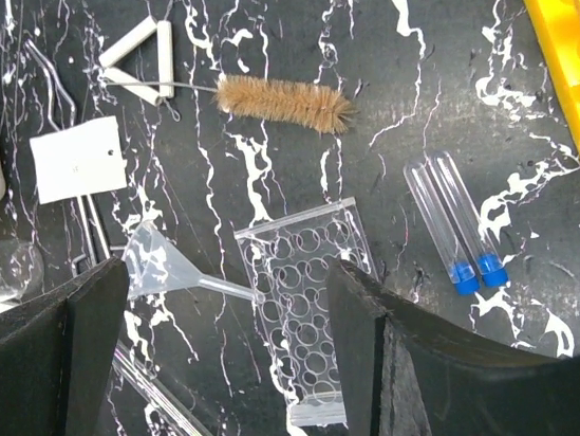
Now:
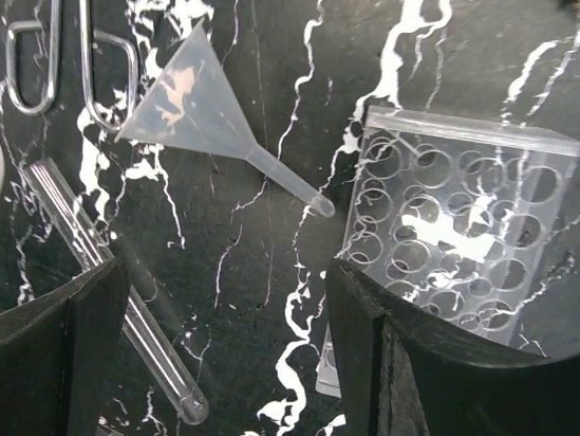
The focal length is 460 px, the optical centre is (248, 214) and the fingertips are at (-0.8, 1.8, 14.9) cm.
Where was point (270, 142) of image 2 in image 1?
[216, 270]
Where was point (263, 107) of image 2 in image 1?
[205, 251]
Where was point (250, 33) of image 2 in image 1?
[183, 214]
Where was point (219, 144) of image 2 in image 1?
[187, 282]
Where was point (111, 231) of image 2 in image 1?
[155, 365]
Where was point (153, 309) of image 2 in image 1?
[196, 414]
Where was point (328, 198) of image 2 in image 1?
[260, 291]
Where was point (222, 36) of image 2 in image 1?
[171, 222]
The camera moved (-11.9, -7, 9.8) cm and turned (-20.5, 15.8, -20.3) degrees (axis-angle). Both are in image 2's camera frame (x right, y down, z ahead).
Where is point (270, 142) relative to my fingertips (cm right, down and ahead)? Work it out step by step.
Match in image 1: (216, 270)
Lens distortion: small
Without the rotation = (216, 270) rotated by (20.5, -15.8, 20.3) degrees = (93, 63)
Shift in x = 93 - 270 = -177 px
Pixels from centre = 93 - 248 = -155 px
Depth = (focal length * move right - pixels from centre * move ahead) / shift = (460 * (-11.9) - (-155) * 9.8) / (-177) = (-5474 - (-1519)) / (-177) = -3955 / (-177) = 22.3 cm
Right of the camera = (x - centre x) * depth / focal length = (270 - 248) * 22.3 / 460 = 1.1 cm
Down from the camera = (y - centre y) * depth / focal length = (142 - 214) * 22.3 / 460 = -3.5 cm
From the fingertips = (right, down, depth) - fingertips = (1.1, -3.5, 22.3) - (-0.8, 1.8, 14.9) = (1.9, -5.3, 7.4) cm
Between the fingers? no
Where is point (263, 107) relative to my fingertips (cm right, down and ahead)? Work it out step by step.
Match in image 1: (205, 251)
Lens distortion: small
Without the rotation = (205, 251) rotated by (20.5, -15.8, 20.3) degrees = (86, 38)
Shift in x = 86 - 263 = -177 px
Pixels from centre = 86 - 248 = -162 px
Depth = (focal length * move right - pixels from centre * move ahead) / shift = (460 * (-11.9) - (-162) * 9.8) / (-177) = (-5474 - (-1587.6)) / (-177) = -3886.4 / (-177) = 22.0 cm
Right of the camera = (x - centre x) * depth / focal length = (263 - 248) * 22.0 / 460 = 0.7 cm
Down from the camera = (y - centre y) * depth / focal length = (107 - 214) * 22.0 / 460 = -5.1 cm
From the fingertips = (right, down, depth) - fingertips = (0.7, -5.1, 22.0) - (-0.8, 1.8, 14.9) = (1.5, -6.9, 7.1) cm
Between the fingers? no
